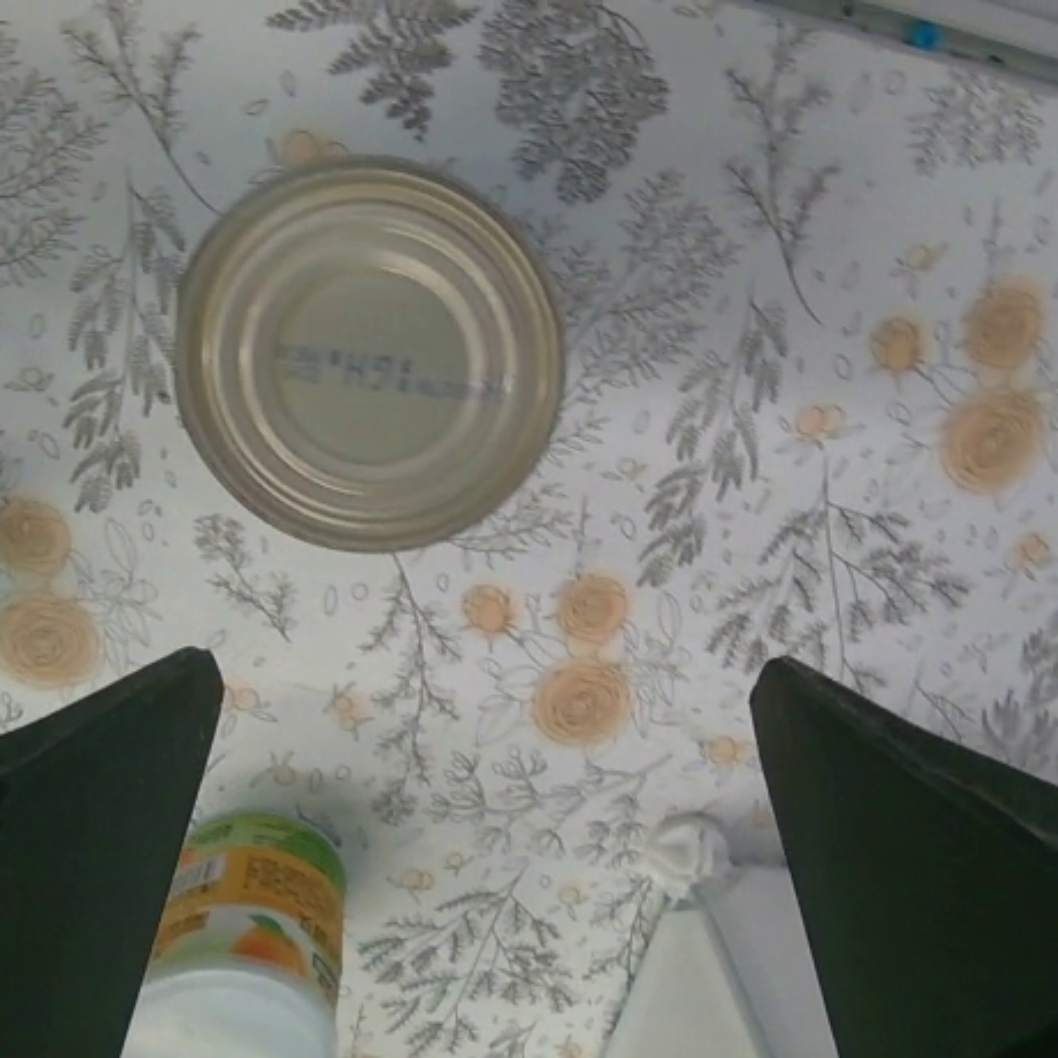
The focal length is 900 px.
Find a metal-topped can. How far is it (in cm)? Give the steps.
Pixel: (366, 348)
Opposite edges: (370, 157), (370, 550)
Apparent size = 550 - 157 = 393 px
Real size ≈ 8.2 cm
Depth = focal length * real size / apparent size = 900 * 8.2 / 393 = 18.8 cm
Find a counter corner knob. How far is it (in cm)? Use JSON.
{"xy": [684, 854], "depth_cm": 37.1}
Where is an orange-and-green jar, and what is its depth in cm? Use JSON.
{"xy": [244, 967], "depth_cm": 28.4}
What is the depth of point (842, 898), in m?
0.11
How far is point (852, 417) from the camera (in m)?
0.32
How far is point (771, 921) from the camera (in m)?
0.35
